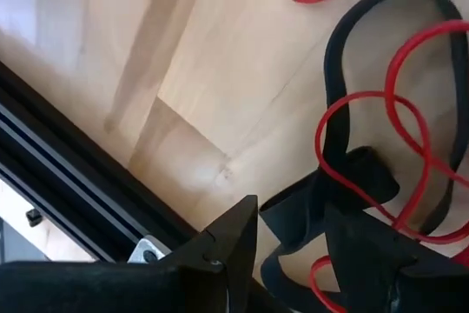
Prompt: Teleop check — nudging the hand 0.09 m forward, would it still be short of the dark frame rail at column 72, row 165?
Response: Nope.

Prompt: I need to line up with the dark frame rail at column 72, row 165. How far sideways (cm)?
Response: Left: 10.8 cm.

